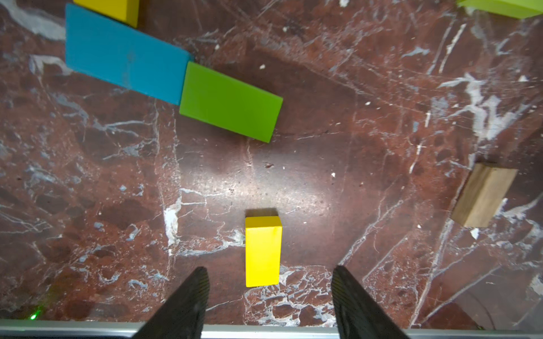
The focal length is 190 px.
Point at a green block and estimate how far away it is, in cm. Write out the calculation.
Location: (230, 102)
Edge pixels: (183, 87), (277, 118)
Span in the image = √((277 - 183)² + (118 - 87)²) = 99 px
Actual span ≈ 6.0 cm
Depth = focal length · actual span / span in the image = 190 · 6.0 / 99 = 11.5 cm
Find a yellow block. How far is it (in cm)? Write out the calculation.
Location: (262, 251)
Edge pixels: (263, 216), (264, 285)
Span in the image = √((264 - 263)² + (285 - 216)²) = 69 px
Actual span ≈ 6.2 cm
Depth = focal length · actual span / span in the image = 190 · 6.2 / 69 = 17.1 cm
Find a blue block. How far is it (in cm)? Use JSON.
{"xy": [122, 54], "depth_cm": 10.6}
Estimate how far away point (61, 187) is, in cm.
13.7
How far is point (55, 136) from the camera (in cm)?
12.6
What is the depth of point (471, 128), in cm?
16.9
